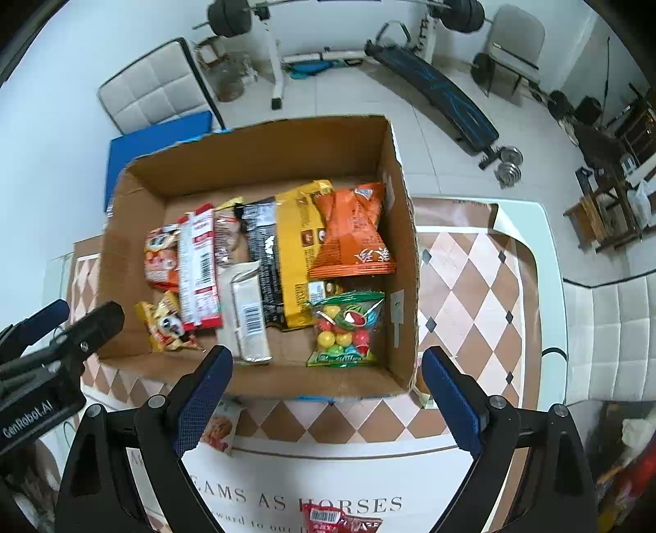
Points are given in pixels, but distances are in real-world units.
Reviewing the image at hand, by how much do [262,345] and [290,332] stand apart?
0.043 metres

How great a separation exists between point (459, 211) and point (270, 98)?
166.6cm

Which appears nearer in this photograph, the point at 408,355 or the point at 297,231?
the point at 408,355

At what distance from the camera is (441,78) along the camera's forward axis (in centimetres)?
104.3

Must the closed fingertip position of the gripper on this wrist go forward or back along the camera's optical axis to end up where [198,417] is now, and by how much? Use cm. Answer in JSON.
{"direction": "back", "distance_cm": 5.8}

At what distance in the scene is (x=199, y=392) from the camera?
0.075 meters

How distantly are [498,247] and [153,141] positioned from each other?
101.5 cm

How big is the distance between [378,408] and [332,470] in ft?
0.366

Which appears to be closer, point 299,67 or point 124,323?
point 124,323

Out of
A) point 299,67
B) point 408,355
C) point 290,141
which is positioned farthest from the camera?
point 299,67

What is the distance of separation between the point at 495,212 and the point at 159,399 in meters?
0.420

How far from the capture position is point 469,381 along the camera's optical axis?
0.077m

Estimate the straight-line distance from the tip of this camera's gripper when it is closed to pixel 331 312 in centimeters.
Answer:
12.1

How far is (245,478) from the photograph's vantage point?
10.44 inches

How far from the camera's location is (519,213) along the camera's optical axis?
30.7 cm

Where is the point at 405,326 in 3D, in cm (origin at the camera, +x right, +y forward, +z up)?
(6.7, 20.6, -4.0)

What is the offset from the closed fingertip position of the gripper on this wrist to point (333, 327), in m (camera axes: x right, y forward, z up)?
(0.006, 0.122, -0.011)

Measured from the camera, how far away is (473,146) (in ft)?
3.408

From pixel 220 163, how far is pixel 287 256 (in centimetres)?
15.4

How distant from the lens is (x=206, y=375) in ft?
0.270

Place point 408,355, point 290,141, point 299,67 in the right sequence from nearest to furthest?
point 408,355 → point 290,141 → point 299,67

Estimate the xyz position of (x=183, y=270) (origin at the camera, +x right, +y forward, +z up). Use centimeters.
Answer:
(-16.5, 25.9, 1.1)

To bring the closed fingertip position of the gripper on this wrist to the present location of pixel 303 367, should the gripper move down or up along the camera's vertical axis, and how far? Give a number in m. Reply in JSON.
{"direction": "down", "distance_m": 0.061}

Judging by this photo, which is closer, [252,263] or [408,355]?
[408,355]

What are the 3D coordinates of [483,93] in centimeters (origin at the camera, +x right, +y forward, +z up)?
(120.2, 125.2, 142.9)

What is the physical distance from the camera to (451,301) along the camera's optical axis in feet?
0.962

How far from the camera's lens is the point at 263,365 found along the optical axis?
0.887 feet
